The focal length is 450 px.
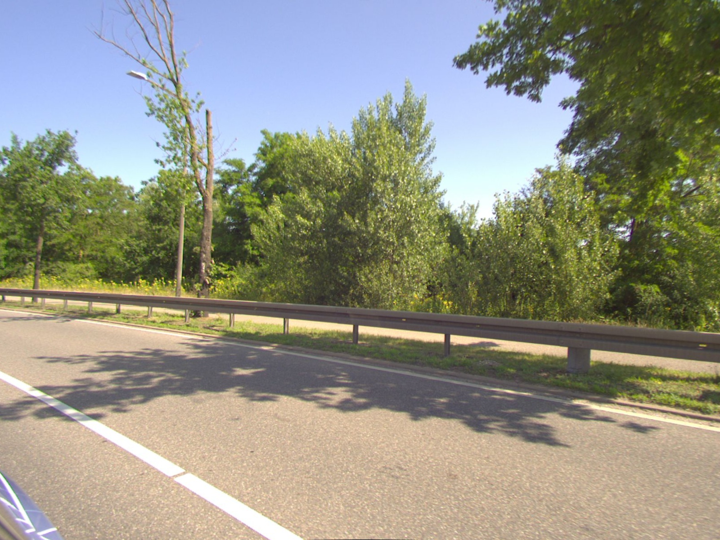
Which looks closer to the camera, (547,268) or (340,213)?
(547,268)

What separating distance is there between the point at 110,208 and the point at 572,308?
1686 inches

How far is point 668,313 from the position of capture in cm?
1239

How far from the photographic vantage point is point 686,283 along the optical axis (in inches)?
454

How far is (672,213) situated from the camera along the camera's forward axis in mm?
14069

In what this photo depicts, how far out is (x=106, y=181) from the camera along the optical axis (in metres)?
45.0

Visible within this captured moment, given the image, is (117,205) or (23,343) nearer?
(23,343)

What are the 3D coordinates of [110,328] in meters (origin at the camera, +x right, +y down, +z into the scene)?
(-6.74, 1.52, 12.24)

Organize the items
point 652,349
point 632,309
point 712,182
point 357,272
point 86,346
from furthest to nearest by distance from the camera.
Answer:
point 632,309
point 357,272
point 712,182
point 86,346
point 652,349

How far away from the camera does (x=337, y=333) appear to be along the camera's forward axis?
9927 millimetres

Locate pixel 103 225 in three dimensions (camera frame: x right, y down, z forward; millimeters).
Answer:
(-24610, -4186, 43450)

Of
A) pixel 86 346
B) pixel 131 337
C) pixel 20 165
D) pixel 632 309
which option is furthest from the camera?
pixel 20 165

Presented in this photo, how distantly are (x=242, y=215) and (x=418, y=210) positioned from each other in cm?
1650

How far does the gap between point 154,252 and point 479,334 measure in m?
34.8

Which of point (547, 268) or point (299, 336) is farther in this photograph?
point (547, 268)

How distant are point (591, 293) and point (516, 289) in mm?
1967

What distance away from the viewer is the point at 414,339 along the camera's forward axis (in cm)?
929

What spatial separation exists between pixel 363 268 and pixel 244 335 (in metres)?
6.67

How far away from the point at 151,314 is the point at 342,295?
6.70m

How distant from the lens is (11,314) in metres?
16.9

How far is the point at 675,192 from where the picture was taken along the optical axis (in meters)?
14.9

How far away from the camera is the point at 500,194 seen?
512 inches

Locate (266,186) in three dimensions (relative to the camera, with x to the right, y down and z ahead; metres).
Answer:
(-5.83, -5.06, 28.14)
